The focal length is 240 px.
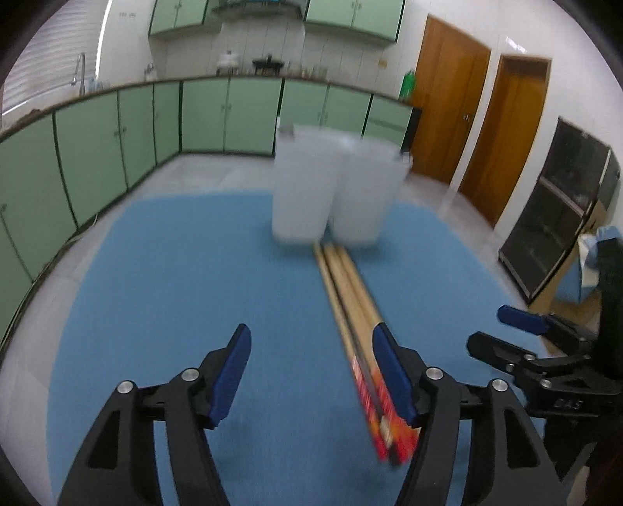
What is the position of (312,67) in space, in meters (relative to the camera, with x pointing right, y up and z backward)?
(0.009, 1.647, -1.502)

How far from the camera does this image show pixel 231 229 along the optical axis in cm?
28.0

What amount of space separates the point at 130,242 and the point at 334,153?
25.5 cm

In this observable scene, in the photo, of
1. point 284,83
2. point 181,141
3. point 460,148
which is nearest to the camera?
point 284,83

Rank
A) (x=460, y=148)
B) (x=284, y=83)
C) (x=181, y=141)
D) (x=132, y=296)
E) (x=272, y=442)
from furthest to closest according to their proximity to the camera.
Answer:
1. (x=460, y=148)
2. (x=181, y=141)
3. (x=284, y=83)
4. (x=132, y=296)
5. (x=272, y=442)

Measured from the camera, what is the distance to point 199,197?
1.061ft

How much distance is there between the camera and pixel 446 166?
2.34 meters

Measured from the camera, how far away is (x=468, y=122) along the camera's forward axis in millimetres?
1932

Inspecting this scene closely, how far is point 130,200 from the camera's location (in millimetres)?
1185

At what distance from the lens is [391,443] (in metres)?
0.13

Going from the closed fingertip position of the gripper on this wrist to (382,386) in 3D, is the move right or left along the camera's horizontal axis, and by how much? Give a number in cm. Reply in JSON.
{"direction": "right", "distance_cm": 5.5}

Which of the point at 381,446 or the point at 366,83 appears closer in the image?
the point at 381,446

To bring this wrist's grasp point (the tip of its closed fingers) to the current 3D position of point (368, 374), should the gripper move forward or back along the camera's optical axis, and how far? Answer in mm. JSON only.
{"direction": "forward", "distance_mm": 39}

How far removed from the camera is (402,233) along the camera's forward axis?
344 mm

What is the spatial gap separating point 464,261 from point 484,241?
1.71 m

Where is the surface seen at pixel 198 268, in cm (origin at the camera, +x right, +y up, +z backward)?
(-11.4, -0.4, -22.3)

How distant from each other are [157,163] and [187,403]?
205.8 cm

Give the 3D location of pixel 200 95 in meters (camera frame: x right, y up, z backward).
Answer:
(-0.940, 1.438, -1.495)

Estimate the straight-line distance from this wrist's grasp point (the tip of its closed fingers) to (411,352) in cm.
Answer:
6.0

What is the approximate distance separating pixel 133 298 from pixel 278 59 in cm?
246.9

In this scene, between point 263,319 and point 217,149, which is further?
point 217,149

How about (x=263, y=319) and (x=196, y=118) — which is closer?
(x=263, y=319)

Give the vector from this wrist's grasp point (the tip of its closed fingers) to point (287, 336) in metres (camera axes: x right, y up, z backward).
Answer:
(-0.019, -0.024, -0.058)

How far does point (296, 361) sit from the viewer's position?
173 millimetres

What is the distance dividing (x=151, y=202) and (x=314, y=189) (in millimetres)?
259

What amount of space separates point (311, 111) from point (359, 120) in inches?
15.81

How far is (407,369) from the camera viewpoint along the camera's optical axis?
0.08m
